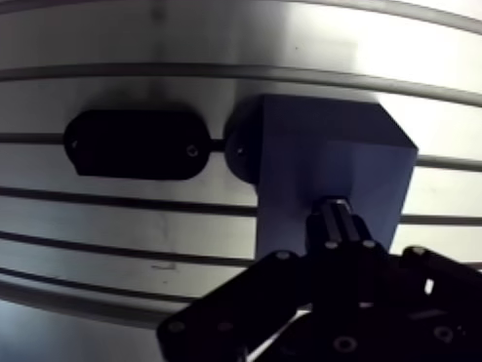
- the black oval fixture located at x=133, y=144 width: 46 mm
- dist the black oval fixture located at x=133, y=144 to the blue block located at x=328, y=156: 130 mm
